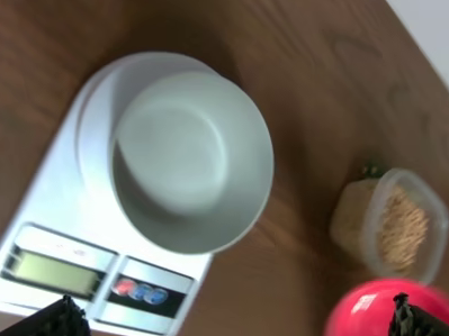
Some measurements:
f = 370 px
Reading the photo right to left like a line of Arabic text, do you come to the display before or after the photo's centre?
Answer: after
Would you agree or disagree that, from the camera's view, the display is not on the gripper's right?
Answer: agree
